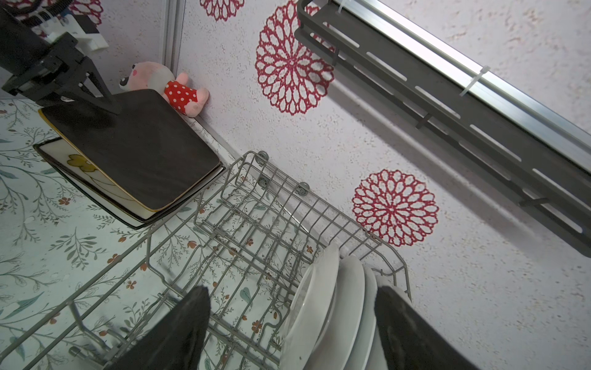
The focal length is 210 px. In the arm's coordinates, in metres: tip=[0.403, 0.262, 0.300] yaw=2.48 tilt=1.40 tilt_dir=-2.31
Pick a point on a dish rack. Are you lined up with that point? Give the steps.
Dish rack: pixel (255, 224)
Where the gripper would land if lowered vertically: below the picture
Error right in the picture ≈ 0.034 m
Error up in the picture ≈ 0.264 m
Picture right, in the arm's axes = (cos(yaw), sin(yaw)) = (cos(2.48), sin(2.48)) = (-0.789, 0.614)
Picture up, in the arm's axes = (-sin(yaw), cos(yaw)) = (-0.614, -0.789)
Move = error right × picture right + error up × picture up = 0.034 × (-0.789, 0.614) + 0.264 × (-0.614, -0.789) = (-0.189, -0.187) m
New position = tip + move = (0.403, 0.262) + (-0.189, -0.187) = (0.214, 0.075) m
Length of the move = √((-0.189)² + (-0.187)²) = 0.266 m
Lined up (within 0.02 m)? 0.266 ≥ 0.02, so no
